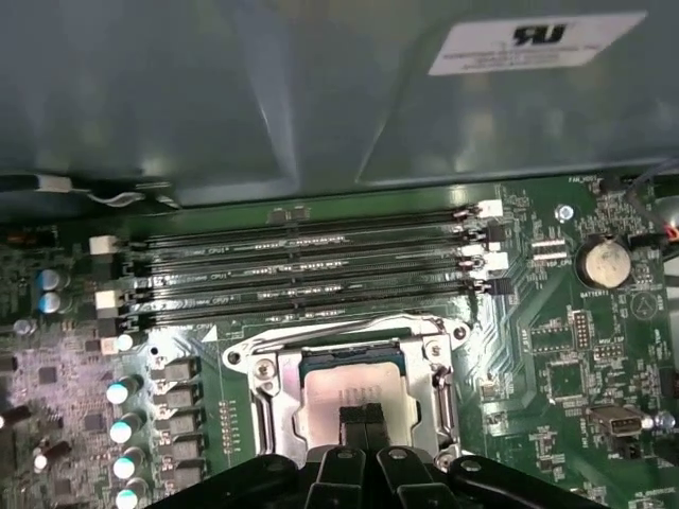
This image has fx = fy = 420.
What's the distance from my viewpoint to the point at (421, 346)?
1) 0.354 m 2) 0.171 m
2
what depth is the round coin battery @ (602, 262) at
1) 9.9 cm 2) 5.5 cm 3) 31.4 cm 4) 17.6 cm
4
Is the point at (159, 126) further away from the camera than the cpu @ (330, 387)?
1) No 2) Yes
1
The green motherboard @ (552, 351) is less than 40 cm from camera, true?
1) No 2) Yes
2
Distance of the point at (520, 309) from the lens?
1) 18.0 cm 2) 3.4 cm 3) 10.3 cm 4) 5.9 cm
1
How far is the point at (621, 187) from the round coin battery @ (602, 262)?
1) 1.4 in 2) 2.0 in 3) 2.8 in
1
